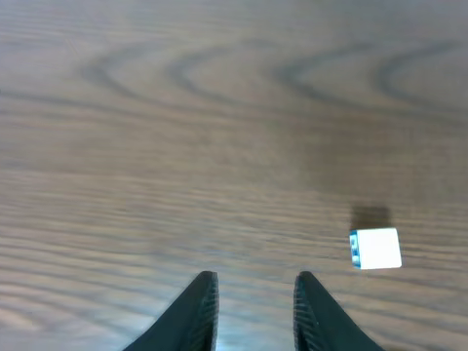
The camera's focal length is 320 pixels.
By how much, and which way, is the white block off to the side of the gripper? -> The lateral shift required before the jaws line up with the white block is 97 mm to the right.
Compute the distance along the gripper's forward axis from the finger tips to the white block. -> The gripper's remaining advance to be level with the white block is 129 mm.
